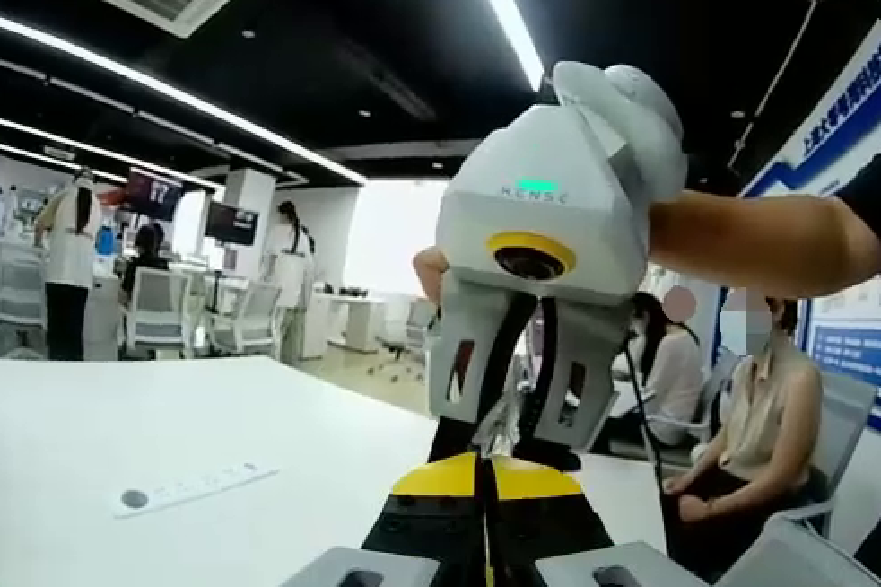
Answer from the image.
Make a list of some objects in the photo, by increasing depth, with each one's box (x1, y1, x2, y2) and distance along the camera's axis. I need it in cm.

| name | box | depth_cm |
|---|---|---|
| gray mesh chair | [210, 282, 280, 355] | 255.8 |
| black monitor | [205, 201, 258, 246] | 296.8 |
| gray mesh chair | [368, 298, 436, 381] | 450.2 |
| white desk | [327, 294, 384, 354] | 472.9 |

